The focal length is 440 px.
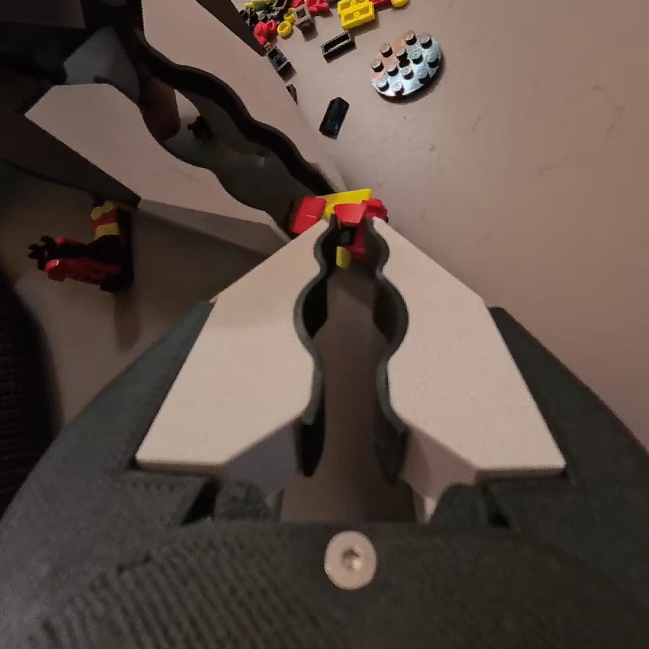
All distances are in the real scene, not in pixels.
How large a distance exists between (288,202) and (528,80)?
0.109 metres

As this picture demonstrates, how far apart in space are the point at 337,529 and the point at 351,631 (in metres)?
0.010

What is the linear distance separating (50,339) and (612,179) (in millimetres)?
273

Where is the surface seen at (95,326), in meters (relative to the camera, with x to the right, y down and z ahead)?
(-0.115, -0.002, 0.234)

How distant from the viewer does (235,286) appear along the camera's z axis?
0.101 m

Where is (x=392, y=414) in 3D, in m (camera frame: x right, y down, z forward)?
(0.012, 0.014, 0.075)

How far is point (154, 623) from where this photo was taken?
5.2cm

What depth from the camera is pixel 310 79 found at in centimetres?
19.7

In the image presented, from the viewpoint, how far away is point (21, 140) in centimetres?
13.1

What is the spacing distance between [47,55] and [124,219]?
0.368ft

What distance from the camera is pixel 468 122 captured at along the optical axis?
0.514ft

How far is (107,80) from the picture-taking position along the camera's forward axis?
157 mm

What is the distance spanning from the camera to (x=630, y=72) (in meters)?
0.131

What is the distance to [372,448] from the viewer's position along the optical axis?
15.6 centimetres

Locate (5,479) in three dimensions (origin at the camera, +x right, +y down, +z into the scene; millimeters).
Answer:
(-134, 62, 208)

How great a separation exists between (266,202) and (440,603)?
174 mm

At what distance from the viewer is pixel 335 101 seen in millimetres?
184

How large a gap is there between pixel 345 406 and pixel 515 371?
0.297ft
